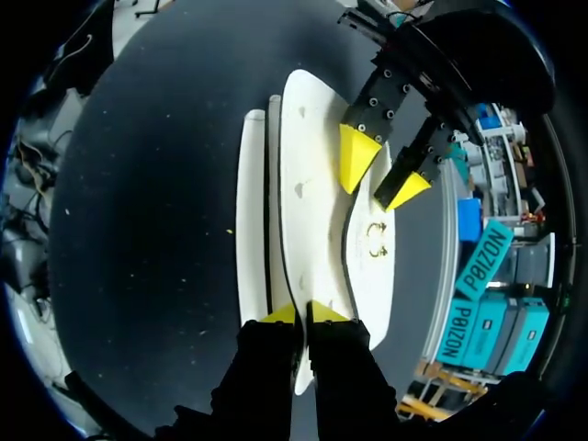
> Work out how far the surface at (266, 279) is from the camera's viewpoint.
13.5 cm
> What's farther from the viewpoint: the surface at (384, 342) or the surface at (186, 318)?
the surface at (384, 342)
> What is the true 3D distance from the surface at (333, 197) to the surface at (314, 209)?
2.2 cm
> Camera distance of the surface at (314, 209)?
11.3 cm
